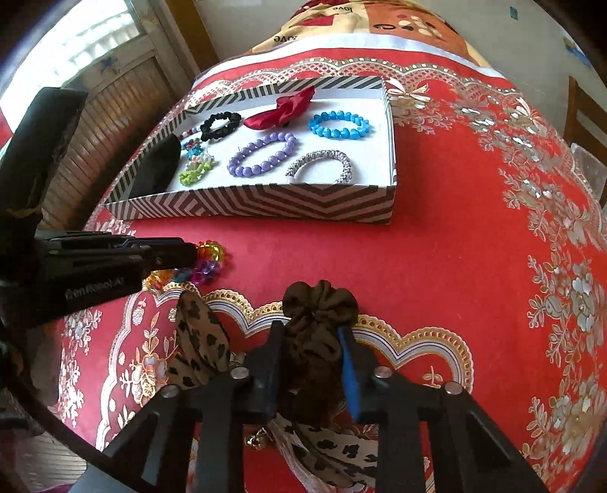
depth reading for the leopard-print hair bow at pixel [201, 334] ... 4.6 in
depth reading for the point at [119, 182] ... 9.0 in
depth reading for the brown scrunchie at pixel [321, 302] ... 4.8 in
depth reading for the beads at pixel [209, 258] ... 6.5 in
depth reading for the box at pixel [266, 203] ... 6.2 in
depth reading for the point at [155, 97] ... 17.9 in
